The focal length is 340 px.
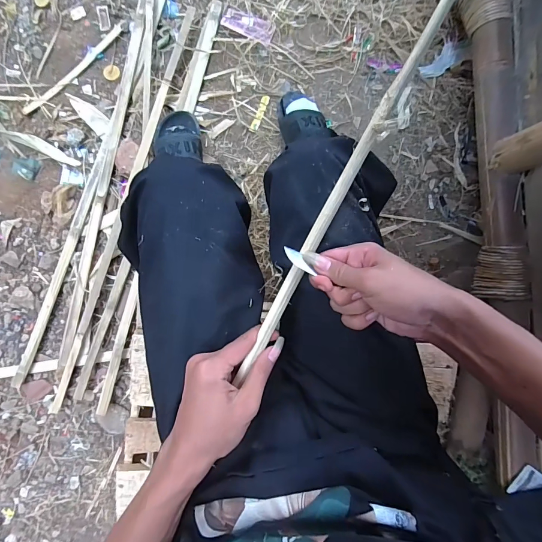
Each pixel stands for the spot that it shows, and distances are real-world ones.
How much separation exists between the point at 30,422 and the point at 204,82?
91.5 cm

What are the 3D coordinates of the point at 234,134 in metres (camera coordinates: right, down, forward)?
(-0.089, -0.328, 0.807)

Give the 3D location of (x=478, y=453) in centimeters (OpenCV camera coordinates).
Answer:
(44.3, 38.9, 71.6)

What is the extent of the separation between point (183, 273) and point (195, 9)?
734mm

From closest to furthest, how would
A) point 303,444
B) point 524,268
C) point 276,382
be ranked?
1. point 303,444
2. point 276,382
3. point 524,268

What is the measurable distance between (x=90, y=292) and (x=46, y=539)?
2.043 ft

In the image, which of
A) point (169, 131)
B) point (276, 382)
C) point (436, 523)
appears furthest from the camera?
point (169, 131)

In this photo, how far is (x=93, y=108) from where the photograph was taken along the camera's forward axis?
30.39 inches

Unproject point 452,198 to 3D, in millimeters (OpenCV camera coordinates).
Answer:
(436, -174, 807)

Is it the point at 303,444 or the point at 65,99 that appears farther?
the point at 65,99

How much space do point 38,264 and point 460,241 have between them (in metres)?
1.01

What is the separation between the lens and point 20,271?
79.8cm

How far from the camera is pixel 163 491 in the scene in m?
0.29

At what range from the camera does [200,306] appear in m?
0.34

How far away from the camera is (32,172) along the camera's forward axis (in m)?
0.78

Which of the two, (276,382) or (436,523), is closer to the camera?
(436,523)

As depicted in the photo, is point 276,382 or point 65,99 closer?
point 276,382

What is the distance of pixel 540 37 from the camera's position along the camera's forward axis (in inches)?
21.71

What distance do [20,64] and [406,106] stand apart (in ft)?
2.99

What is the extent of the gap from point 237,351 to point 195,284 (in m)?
0.08

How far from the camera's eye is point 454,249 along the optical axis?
0.81m

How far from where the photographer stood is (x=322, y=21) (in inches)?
31.48

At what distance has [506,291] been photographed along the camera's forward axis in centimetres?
56.4
